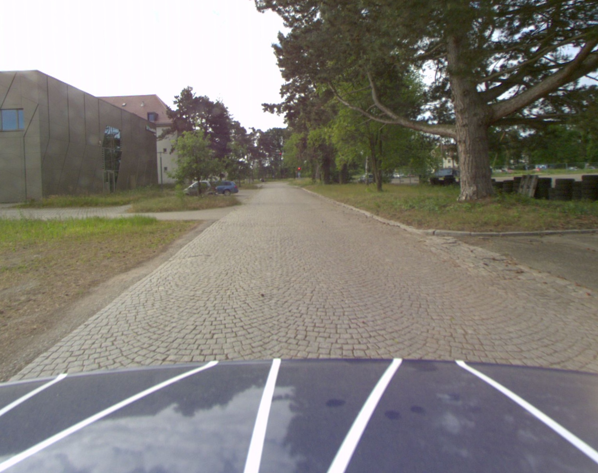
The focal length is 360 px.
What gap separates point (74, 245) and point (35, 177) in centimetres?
2098

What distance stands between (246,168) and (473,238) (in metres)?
48.6

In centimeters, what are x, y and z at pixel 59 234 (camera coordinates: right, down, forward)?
(-751, -9, 1086)

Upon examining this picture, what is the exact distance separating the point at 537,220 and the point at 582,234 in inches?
42.1

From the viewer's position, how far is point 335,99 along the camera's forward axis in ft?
64.1

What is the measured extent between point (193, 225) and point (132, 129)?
34932 mm

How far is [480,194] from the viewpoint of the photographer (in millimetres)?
11837

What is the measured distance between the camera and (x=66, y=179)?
93.0ft

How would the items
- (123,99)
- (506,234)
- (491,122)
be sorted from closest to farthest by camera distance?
1. (506,234)
2. (491,122)
3. (123,99)

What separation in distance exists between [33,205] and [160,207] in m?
10.4

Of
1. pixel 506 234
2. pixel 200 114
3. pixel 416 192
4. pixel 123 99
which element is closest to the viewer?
pixel 506 234

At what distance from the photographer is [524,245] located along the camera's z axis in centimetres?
806

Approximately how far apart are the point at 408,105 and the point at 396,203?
659 cm

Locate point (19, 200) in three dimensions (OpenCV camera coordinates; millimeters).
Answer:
(-20882, -2628, 25317)

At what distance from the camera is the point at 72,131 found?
1127 inches

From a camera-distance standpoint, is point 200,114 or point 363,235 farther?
point 200,114

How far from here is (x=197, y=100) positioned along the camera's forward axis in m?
56.7

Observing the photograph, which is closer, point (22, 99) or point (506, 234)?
point (506, 234)

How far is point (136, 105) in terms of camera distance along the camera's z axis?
216ft

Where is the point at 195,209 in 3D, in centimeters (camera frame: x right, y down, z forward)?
(-557, -150, 1879)

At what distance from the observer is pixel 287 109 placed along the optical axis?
3720 centimetres

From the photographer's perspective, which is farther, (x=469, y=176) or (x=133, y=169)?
(x=133, y=169)

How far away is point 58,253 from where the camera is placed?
28.0ft
